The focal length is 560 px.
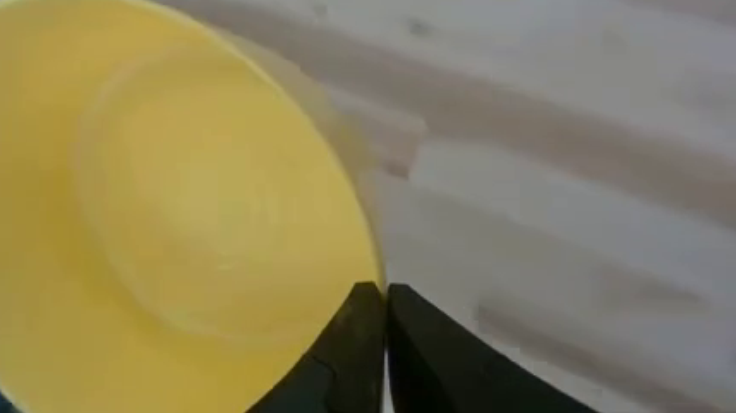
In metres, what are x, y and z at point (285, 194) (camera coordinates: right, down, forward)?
(-0.022, -0.003, 0.149)

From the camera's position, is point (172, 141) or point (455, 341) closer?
point (455, 341)

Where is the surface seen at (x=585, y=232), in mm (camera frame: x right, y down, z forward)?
(142, 17, 376)

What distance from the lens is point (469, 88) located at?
37.8 centimetres

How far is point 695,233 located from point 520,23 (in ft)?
0.556

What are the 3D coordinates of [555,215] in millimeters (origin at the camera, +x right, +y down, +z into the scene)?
(123, 6, 379)

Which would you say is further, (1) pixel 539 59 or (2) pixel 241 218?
(1) pixel 539 59

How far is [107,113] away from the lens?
0.149 meters

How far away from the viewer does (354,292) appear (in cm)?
10.0

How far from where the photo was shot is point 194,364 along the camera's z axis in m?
0.160

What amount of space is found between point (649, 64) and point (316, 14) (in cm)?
21.8

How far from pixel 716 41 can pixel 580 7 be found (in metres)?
0.076

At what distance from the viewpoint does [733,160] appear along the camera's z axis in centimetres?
34.1

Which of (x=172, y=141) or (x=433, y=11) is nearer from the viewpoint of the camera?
(x=172, y=141)

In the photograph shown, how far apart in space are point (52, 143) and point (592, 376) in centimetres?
37.1

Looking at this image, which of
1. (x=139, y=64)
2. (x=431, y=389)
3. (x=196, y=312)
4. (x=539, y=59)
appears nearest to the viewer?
(x=431, y=389)

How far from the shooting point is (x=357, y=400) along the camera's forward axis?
0.063 m

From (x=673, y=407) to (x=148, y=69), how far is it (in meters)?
0.393

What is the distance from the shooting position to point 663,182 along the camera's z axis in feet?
1.164

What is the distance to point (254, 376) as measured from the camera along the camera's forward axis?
156mm

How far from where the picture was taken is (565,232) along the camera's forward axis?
0.379 m

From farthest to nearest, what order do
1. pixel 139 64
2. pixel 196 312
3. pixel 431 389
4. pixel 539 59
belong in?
1. pixel 539 59
2. pixel 196 312
3. pixel 139 64
4. pixel 431 389

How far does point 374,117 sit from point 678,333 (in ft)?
0.804
